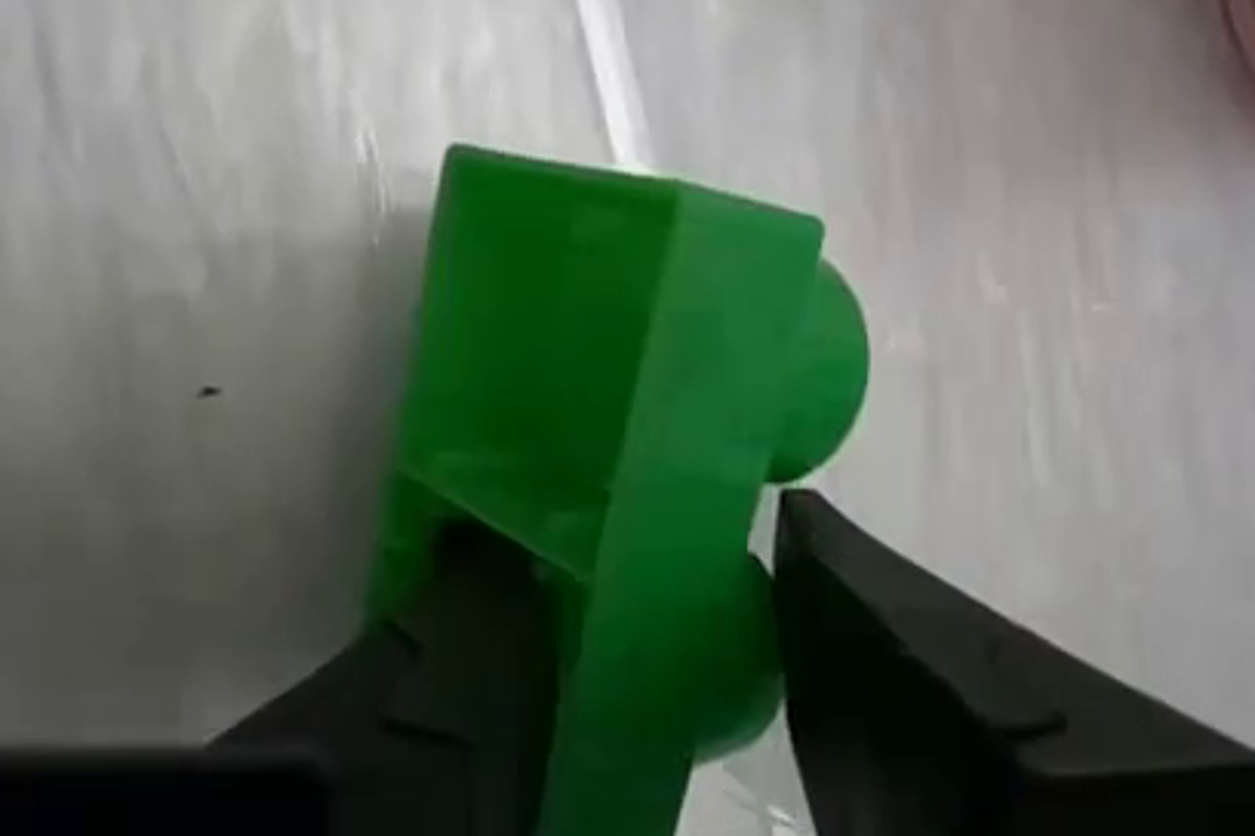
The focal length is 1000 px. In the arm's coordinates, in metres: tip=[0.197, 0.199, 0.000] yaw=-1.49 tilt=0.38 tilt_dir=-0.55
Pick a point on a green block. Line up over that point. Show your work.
Green block: pixel (607, 484)
Where the gripper would land: (671, 543)
Gap right in the image ≈ -0.014 m
Gap up in the image ≈ 0.011 m
Image right, in the arm's axes = (cos(yaw), sin(yaw)) = (cos(-1.49), sin(-1.49)) = (0.081, -0.997)
Image up, in the arm's axes = (-sin(yaw), cos(yaw)) = (0.997, 0.081)
Move = gap right × image right + gap up × image up = -0.014 × (0.081, -0.997) + 0.011 × (0.997, 0.081) = (0.010, 0.015) m
New position = tip + move = (0.197, 0.199) + (0.010, 0.015) = (0.207, 0.214) m
Distance to move = √(0.010² + 0.015²) = 0.018 m
Lined up before the move (within 0.02 m)? 0.018 < 0.02, so yes
